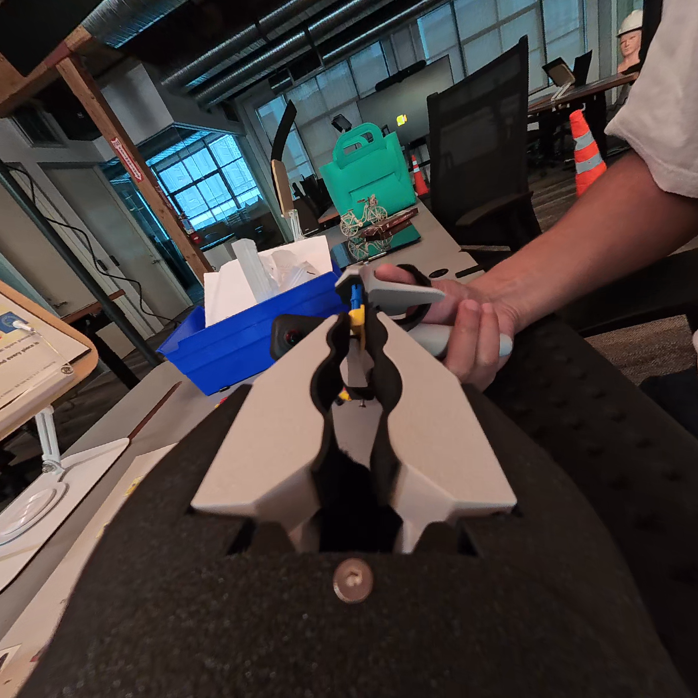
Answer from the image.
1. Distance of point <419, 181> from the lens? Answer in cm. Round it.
307 cm.
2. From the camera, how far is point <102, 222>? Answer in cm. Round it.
482 cm.
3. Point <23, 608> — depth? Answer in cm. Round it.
30 cm.
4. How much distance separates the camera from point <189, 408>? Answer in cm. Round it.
51 cm.
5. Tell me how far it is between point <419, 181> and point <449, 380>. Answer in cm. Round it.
342 cm.
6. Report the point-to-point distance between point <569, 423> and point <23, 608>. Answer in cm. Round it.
48 cm.
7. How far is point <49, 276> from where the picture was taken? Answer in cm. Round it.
395 cm.
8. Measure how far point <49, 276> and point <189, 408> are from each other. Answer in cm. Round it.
483 cm.
